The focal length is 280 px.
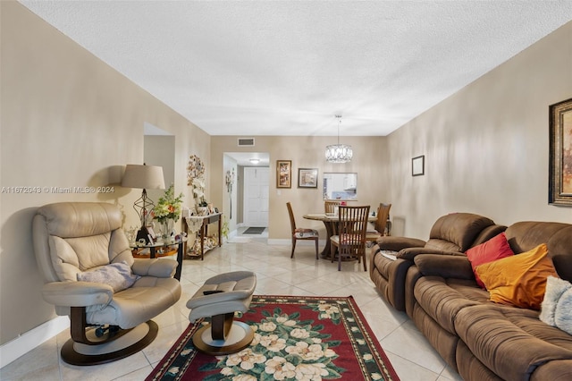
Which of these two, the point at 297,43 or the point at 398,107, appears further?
the point at 398,107

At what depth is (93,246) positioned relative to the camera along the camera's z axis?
239cm

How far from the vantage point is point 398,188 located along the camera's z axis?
563cm

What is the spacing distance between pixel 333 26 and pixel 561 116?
188cm

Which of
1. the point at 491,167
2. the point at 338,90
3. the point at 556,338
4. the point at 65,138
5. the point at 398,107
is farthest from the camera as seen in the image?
the point at 398,107

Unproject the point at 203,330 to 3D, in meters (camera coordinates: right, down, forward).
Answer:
(-0.69, 1.18, 2.37)

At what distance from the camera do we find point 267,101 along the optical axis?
402 cm

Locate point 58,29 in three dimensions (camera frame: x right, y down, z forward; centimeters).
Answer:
(-189, -133, 234)

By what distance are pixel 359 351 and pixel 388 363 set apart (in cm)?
22

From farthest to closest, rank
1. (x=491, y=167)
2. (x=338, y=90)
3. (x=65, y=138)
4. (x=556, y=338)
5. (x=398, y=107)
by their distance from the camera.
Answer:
(x=398, y=107) > (x=338, y=90) > (x=491, y=167) > (x=65, y=138) > (x=556, y=338)

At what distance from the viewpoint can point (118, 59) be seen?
2834 millimetres

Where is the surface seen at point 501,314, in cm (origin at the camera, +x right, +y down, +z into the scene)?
(132, 75, 172)

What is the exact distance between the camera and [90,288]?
1.85 metres

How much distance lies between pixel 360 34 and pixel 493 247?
6.78 ft

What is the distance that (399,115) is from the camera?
15.4 feet

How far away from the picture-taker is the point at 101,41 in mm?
2508

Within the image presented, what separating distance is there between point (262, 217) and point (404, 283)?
697cm

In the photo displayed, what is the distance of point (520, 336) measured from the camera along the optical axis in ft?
4.64

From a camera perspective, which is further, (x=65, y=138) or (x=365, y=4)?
(x=65, y=138)

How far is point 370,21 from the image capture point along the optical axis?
85.0 inches

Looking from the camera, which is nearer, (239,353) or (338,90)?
(239,353)

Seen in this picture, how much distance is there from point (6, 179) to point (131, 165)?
3.76 ft

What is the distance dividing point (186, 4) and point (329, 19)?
41.1 inches
